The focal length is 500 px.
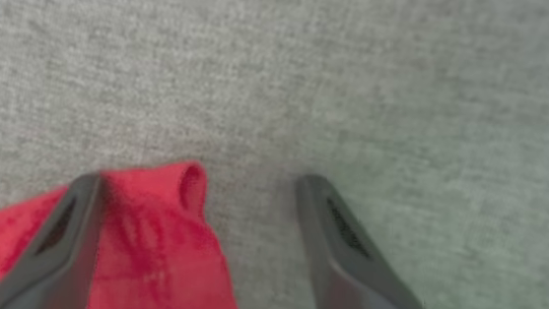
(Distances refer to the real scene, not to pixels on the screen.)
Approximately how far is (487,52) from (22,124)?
0.11 metres

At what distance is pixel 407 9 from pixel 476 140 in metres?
0.03

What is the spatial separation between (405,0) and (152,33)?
2.21 inches

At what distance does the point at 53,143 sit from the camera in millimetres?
115

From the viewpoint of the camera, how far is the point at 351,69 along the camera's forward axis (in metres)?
0.11

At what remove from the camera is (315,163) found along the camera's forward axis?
115mm

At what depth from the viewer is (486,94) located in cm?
11.4

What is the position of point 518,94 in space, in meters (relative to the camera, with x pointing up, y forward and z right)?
(0.013, 0.114, 0.051)

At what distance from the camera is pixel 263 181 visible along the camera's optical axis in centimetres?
11.5

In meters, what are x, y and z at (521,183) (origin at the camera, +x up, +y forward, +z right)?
(-0.006, 0.113, 0.051)

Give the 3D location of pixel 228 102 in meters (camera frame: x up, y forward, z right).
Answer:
(0.012, 0.114, -0.011)

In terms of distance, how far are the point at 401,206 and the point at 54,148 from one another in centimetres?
8.2

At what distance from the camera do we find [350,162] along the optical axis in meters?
0.12

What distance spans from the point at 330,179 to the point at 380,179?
1.1 cm

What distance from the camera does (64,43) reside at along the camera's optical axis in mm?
113

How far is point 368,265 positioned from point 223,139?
4.5 centimetres

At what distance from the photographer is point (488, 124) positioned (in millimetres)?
114

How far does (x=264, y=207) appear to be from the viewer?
0.378ft
